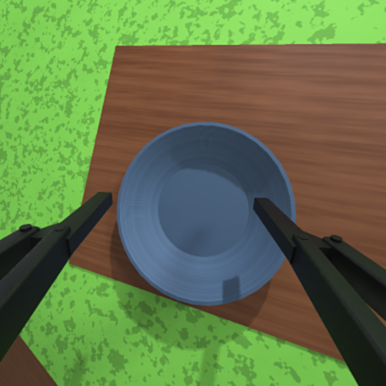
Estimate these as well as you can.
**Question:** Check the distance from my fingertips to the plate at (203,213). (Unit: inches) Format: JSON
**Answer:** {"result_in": 2.3}

